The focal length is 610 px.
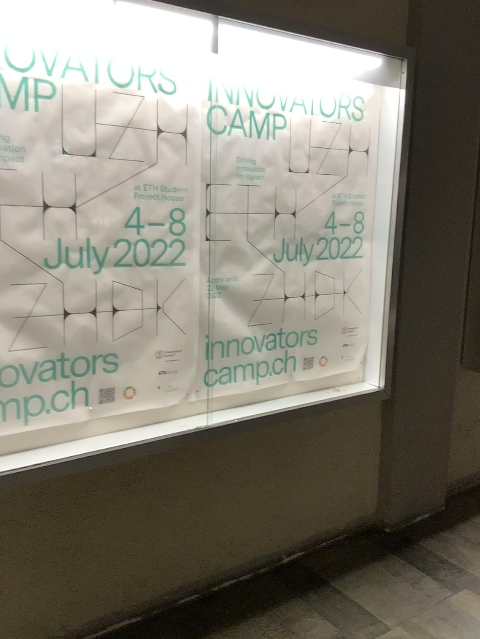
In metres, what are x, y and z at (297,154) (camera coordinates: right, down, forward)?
(0.23, -0.65, 2.38)

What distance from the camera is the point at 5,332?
6.09 ft

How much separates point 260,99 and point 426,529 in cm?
219

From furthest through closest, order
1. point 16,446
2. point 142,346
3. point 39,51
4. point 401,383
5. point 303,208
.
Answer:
point 401,383, point 303,208, point 142,346, point 16,446, point 39,51

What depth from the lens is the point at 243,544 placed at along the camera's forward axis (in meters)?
2.61

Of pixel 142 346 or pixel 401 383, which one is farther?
pixel 401 383

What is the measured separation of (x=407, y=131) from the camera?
2622 millimetres

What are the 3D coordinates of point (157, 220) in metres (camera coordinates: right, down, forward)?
(-0.28, -0.34, 2.09)

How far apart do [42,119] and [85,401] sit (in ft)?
2.96

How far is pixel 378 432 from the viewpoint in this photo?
297cm

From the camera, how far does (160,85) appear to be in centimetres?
201

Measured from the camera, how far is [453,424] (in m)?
3.37

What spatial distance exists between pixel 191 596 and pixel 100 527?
21.7 inches

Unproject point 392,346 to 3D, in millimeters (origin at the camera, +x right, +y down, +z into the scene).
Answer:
(716, 126, 2861)

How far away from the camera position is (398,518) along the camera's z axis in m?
3.11

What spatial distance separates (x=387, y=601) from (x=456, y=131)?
2.10 metres

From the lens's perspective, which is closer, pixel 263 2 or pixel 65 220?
pixel 65 220

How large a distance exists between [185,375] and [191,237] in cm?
51

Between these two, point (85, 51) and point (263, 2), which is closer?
point (85, 51)

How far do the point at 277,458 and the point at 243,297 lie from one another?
753mm

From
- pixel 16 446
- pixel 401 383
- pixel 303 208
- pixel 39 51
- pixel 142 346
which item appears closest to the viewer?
pixel 39 51

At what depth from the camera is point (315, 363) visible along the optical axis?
8.58ft

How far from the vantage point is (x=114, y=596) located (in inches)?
89.6
